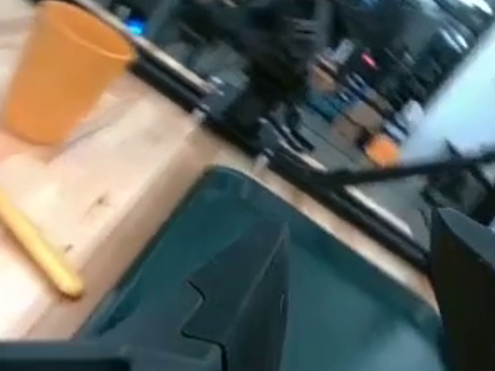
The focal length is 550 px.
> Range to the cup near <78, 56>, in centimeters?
41.7 centimeters.
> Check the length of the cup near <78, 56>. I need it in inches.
That's around 4.5 inches.
